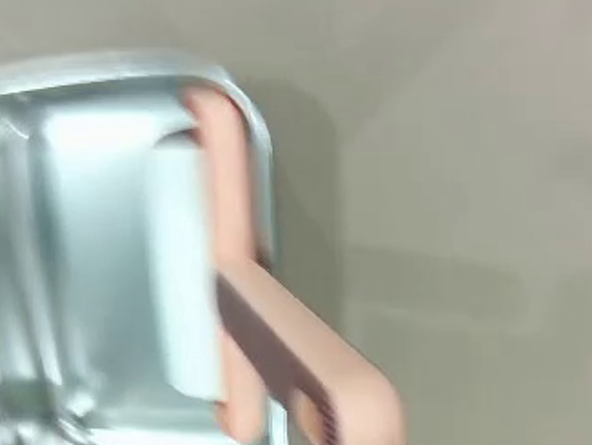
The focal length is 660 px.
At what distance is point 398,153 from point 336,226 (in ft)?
0.137

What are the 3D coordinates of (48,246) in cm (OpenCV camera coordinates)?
(-11.6, 0.9, 29.3)

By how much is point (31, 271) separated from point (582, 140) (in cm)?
25.9

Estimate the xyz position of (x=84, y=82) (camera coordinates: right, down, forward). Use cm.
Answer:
(-7.5, -5.1, 22.4)

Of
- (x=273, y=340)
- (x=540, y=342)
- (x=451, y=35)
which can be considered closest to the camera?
(x=273, y=340)

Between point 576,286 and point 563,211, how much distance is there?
0.037m

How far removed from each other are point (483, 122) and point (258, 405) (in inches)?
6.03

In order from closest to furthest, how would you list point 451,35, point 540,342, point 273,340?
point 273,340, point 451,35, point 540,342

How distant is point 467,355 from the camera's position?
0.985ft

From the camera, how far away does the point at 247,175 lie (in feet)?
0.760

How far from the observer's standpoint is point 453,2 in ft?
0.878

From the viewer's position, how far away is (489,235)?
0.288 metres

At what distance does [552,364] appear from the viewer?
0.984 feet

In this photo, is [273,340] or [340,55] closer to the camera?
[273,340]

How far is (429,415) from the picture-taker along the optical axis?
0.307 meters

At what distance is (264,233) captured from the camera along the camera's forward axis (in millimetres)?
252

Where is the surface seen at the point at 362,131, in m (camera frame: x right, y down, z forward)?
(0.028, -0.039, 0.281)

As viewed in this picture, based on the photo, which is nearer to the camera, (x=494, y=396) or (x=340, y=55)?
(x=340, y=55)

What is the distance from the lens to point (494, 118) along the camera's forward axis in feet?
0.911

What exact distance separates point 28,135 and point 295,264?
0.134 metres

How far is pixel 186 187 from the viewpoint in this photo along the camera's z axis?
0.787 ft

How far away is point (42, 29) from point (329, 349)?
20.6cm
